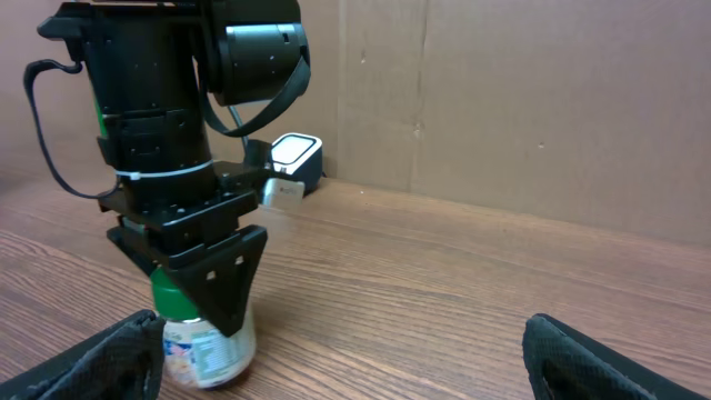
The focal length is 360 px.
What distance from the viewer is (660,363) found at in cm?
31.6

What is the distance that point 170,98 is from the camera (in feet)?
0.66

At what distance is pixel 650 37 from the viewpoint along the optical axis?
44.3 cm

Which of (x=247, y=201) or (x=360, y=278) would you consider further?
(x=360, y=278)

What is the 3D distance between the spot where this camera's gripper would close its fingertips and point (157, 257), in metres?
0.15

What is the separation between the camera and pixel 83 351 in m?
0.07

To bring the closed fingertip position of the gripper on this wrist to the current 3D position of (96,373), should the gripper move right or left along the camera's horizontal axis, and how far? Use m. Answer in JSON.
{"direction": "left", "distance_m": 0.050}

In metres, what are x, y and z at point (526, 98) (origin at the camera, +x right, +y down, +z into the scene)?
(0.254, -0.146, 0.523)

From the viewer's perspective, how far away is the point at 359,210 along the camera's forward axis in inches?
22.81

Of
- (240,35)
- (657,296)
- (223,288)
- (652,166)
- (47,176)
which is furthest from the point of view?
(47,176)

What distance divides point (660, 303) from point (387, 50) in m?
0.49

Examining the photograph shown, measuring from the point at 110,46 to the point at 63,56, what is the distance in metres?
0.97

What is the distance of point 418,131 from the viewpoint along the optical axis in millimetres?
606

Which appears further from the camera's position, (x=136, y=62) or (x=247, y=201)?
(x=247, y=201)

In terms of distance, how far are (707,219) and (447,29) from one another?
1.459 feet

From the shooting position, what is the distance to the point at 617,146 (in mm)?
499

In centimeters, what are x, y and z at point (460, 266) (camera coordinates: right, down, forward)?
(13.4, 8.4, 44.6)

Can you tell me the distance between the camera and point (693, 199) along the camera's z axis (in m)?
0.48

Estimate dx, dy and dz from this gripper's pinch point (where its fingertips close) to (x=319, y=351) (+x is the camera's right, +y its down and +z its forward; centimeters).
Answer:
(-2.9, 10.2, 22.6)

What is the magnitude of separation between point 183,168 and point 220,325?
10.5 centimetres

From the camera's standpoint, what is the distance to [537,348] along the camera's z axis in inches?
3.48

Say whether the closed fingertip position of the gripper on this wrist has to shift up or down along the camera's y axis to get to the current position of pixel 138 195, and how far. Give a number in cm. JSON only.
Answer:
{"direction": "up", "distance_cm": 3.7}

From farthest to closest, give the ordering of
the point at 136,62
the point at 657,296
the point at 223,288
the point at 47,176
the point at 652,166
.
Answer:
the point at 47,176 → the point at 652,166 → the point at 657,296 → the point at 223,288 → the point at 136,62

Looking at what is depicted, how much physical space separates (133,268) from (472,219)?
46.9cm

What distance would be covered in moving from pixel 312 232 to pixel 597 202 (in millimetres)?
426

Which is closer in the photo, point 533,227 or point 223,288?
point 223,288

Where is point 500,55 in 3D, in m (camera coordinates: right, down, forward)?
(0.214, -0.207, 0.517)
